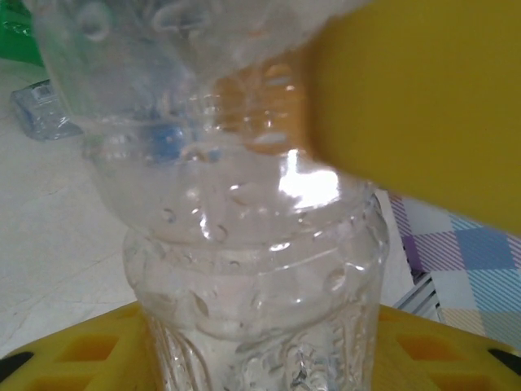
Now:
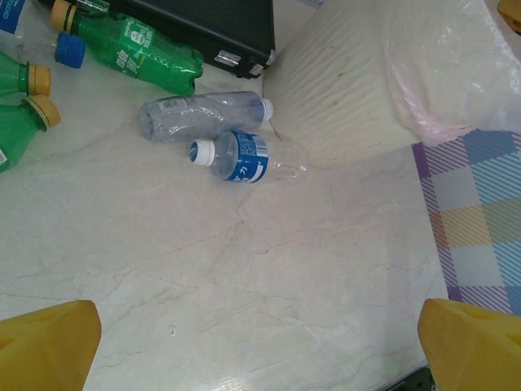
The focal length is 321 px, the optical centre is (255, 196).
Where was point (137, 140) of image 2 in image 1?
[18, 139]
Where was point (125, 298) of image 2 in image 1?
[35, 334]
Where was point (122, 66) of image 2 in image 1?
out of view
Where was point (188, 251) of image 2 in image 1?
[110, 262]
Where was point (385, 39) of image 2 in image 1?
out of view
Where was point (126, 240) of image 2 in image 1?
[25, 266]
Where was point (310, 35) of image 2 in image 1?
out of view
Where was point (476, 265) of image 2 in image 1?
[428, 214]
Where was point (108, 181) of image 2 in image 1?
out of view
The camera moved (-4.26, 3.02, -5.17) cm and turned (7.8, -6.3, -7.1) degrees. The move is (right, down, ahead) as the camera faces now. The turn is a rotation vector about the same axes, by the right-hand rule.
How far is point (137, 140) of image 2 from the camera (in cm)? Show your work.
Match in image 1: (18, 139)
Lens distortion: small
Without the rotation = (18, 139) rotated by (-7.8, 6.3, 7.1) degrees = (78, 161)
Parallax in x = 78 − 137 = -59 px
Pixels from centre = 78 − 255 = -177 px
Depth = (focal length × move right − pixels from centre × move ahead) ÷ parallax = (321 × (-4.26) − (-177) × (-5.17)) ÷ (-59) = (-1367.46 − 915.09) ÷ (-59) = -2282.55 ÷ (-59) = 38.7 cm
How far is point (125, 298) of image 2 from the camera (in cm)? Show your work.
Match in image 1: (35, 334)
Lens distortion: small
Without the rotation = (35, 334) rotated by (-7.8, 6.3, 7.1) degrees = (54, 350)
Parallax in x = 54 − 125 = -71 px
Pixels from centre = 54 − 255 = -201 px
Depth = (focal length × move right − pixels from centre × move ahead) ÷ parallax = (321 × (-4.26) − (-201) × (-5.17)) ÷ (-71) = (-1367.46 − 1039.17) ÷ (-71) = -2406.63 ÷ (-71) = 33.9 cm
